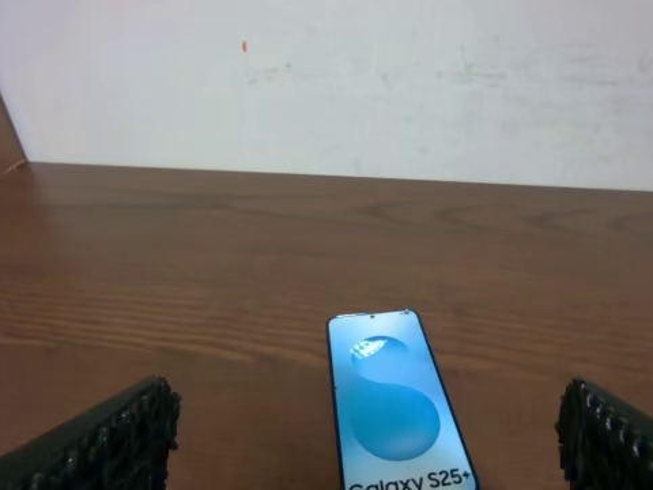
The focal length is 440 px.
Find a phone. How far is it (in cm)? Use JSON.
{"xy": [403, 453], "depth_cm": 25.6}
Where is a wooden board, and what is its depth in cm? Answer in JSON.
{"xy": [125, 272], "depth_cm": 41.5}
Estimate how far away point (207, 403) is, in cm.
29.3
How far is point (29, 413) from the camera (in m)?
0.28
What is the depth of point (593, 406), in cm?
8.3
